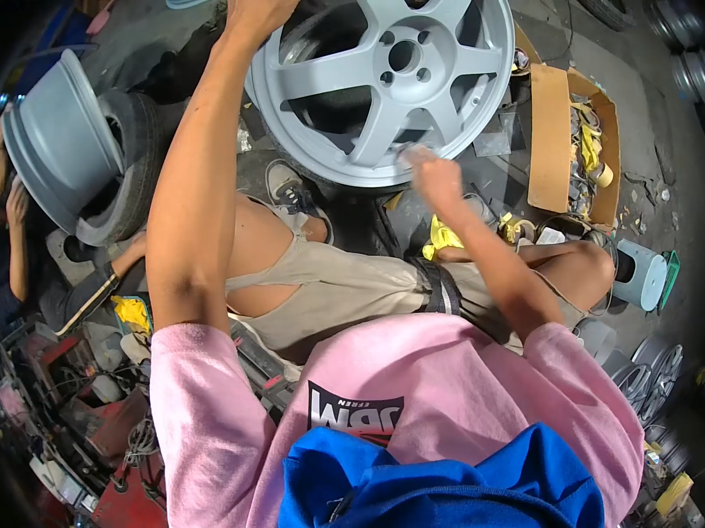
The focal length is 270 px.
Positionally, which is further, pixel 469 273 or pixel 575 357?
pixel 469 273

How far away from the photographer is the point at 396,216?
0.698 m

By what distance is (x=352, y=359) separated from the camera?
0.279 m

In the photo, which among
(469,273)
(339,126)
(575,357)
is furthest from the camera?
(339,126)

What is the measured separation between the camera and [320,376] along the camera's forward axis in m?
0.236

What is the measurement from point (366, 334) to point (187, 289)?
0.200m

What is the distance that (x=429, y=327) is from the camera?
0.362m

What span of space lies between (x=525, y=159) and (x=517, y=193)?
11.5cm

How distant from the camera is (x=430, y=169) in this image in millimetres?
407

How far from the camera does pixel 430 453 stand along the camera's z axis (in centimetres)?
14.3

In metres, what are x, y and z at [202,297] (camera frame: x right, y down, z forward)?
(-0.120, 0.026, 0.191)

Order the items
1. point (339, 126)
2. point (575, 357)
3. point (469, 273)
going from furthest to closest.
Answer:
point (339, 126), point (469, 273), point (575, 357)

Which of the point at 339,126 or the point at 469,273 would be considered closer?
the point at 469,273

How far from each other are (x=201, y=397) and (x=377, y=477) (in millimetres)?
122

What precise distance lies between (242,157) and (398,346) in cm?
67.2

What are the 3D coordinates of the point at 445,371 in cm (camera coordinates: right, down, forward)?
(10.2, 11.9, 27.1)

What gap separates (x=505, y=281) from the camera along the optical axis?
348mm

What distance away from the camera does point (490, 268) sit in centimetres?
36.7

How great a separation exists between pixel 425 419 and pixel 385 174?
16.13 inches

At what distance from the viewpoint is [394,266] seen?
46.8 cm

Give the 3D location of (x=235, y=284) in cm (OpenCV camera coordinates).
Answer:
(-12.1, 2.0, 26.2)

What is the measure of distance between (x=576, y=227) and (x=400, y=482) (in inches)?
43.00
